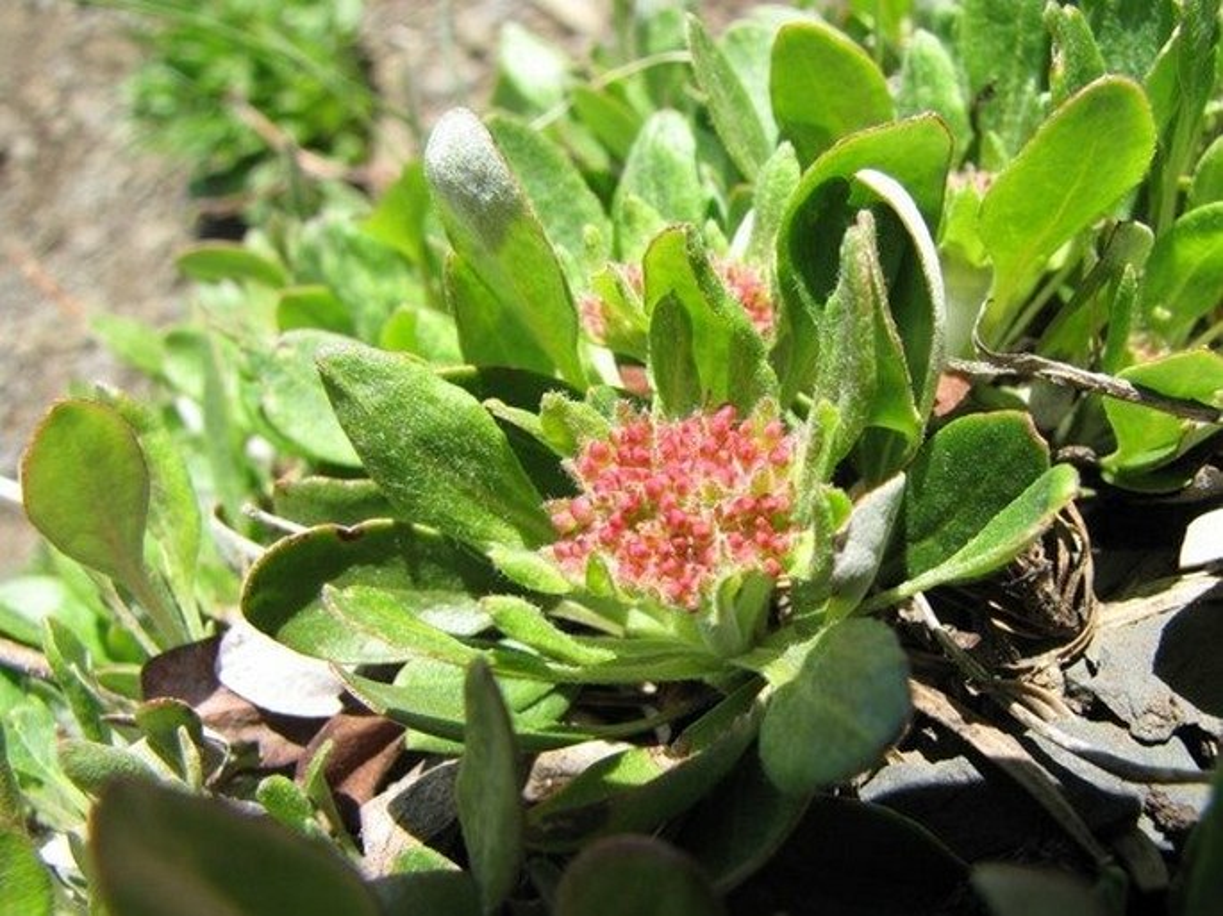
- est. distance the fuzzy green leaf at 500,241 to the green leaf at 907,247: 3.6cm
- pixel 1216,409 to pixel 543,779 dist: 6.6cm
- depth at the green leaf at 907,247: 19.4cm
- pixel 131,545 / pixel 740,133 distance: 7.0cm
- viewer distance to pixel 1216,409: 19.5cm
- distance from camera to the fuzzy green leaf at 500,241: 20.0cm
